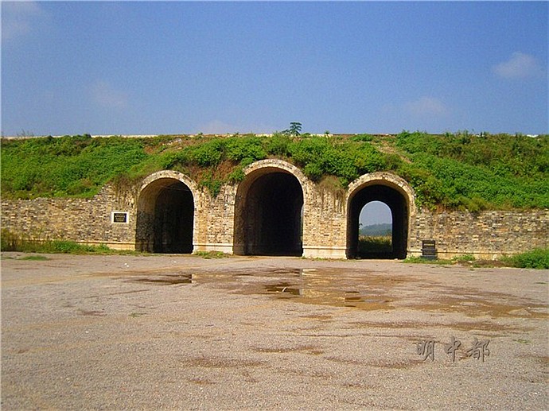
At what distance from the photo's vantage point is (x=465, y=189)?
22.6m

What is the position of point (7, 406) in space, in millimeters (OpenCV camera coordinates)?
(-1978, 1492, 3811)

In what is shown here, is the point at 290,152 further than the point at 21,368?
Yes

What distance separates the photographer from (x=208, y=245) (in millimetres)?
24188

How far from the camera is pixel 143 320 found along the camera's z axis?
7262mm

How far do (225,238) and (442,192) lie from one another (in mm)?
9941

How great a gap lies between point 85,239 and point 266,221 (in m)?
10.4

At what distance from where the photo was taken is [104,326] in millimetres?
6766

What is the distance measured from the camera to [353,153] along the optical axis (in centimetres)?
2367

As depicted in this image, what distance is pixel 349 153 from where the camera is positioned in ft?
77.6

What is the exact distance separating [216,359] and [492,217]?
18.9 meters

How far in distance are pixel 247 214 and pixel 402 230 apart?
8.48 m

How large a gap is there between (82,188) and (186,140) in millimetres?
6135

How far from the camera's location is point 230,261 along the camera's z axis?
2062cm

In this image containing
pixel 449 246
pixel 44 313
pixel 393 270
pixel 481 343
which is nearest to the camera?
pixel 481 343

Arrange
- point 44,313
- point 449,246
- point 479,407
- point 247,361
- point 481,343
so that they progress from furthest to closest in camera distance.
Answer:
point 449,246
point 44,313
point 481,343
point 247,361
point 479,407

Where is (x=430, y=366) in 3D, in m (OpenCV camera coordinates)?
(1.58, 1.64, 5.21)

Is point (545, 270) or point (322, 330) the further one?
point (545, 270)

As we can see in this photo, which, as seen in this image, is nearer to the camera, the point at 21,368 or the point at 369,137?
the point at 21,368

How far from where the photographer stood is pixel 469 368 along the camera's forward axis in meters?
5.21

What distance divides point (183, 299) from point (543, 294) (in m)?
7.63

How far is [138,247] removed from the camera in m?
24.5

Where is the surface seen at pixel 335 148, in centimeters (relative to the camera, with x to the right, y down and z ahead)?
(287, -270, 2423)
